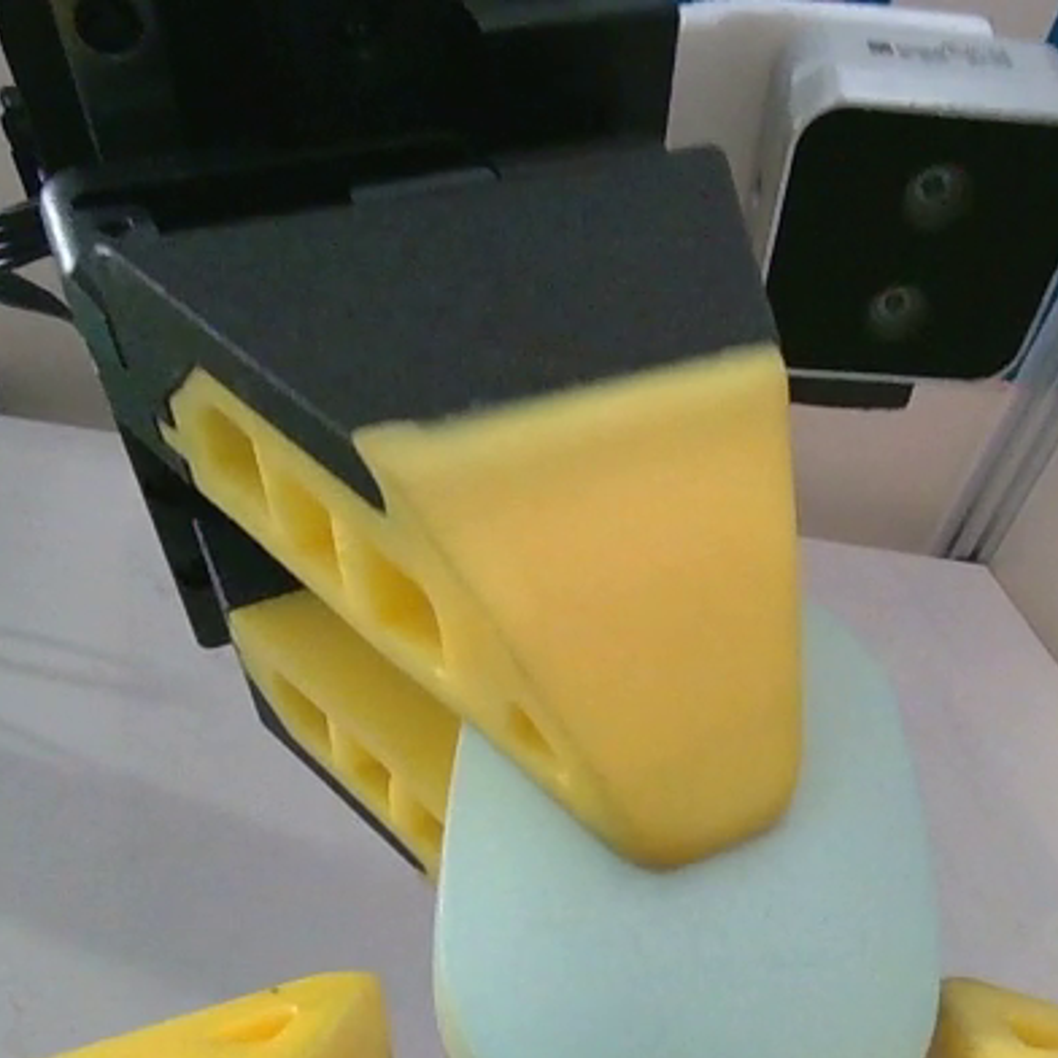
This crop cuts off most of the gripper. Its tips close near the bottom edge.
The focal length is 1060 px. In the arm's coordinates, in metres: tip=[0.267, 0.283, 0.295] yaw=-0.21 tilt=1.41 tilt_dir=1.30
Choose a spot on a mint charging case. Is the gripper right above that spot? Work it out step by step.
Mint charging case: at (692, 1026)
Where the gripper would land: (649, 1028)
Gap right in the picture ≈ -0.001 m
Gap up in the picture ≈ -0.008 m
Picture right, in the arm's axes = (cos(yaw), sin(yaw)) = (cos(-0.21), sin(-0.21)) = (0.978, -0.208)
Picture up, in the arm's axes = (-sin(yaw), cos(yaw)) = (0.208, 0.978)
Move = gap right × picture right + gap up × picture up = -0.001 × (0.978, -0.208) + (-0.008) × (0.208, 0.978) = (-0.003, -0.008) m
New position = tip + move = (0.267, 0.283) + (-0.003, -0.008) = (0.264, 0.275) m
Distance to move = √((-0.003)² + (-0.008)²) = 0.009 m
Lined up (within 0.02 m)? 0.009 < 0.02, so yes
